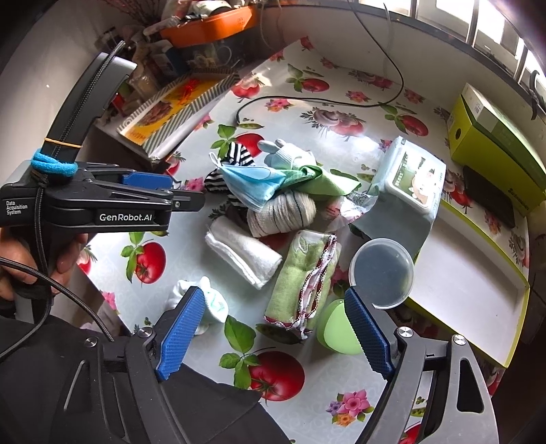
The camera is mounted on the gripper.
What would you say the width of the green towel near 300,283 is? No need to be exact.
0.06 m
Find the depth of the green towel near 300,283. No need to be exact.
0.21 m
